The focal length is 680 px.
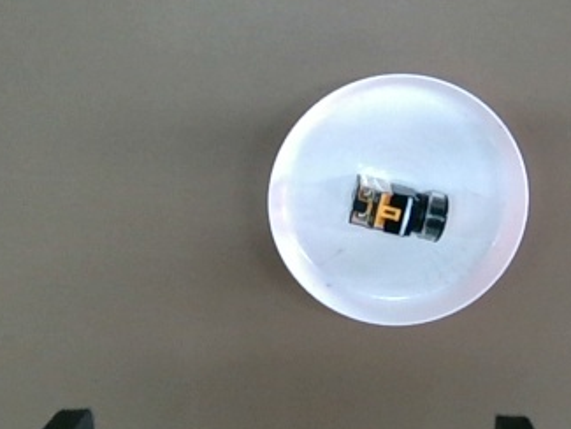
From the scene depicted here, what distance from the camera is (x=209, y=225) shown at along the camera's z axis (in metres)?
0.515

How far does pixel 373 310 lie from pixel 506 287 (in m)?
0.103

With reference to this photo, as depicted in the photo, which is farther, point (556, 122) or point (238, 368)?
point (238, 368)

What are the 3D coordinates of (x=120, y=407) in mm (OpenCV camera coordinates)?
(-131, 154, 564)

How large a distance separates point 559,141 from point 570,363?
0.177 meters

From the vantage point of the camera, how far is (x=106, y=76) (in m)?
0.491

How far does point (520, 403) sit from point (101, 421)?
337 millimetres

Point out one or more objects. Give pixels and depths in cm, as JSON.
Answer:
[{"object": "orange switch", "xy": [401, 213], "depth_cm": 46.4}, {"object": "plate", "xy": [392, 283], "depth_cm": 51.4}]

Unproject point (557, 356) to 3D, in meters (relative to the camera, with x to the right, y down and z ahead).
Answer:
(0.213, 0.111, 0.520)

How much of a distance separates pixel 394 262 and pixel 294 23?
190 mm

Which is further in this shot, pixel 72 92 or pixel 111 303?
pixel 111 303

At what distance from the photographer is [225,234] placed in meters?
0.516

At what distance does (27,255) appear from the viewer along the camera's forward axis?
0.535m

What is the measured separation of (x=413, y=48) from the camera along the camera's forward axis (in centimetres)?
46.6

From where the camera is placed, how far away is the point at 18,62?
494 millimetres

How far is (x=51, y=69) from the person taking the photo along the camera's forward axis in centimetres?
49.3

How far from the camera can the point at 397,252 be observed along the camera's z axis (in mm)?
507

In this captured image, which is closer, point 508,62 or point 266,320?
point 508,62
